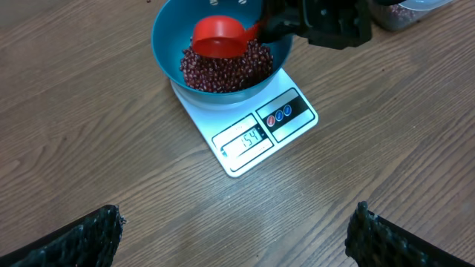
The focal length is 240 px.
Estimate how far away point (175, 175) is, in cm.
33.4
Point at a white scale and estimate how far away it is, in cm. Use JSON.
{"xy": [248, 128], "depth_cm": 33.3}
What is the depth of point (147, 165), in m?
0.339
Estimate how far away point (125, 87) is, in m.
0.379
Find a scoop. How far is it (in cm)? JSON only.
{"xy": [221, 37], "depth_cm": 25.1}
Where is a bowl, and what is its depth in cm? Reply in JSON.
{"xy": [182, 12], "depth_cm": 31.3}
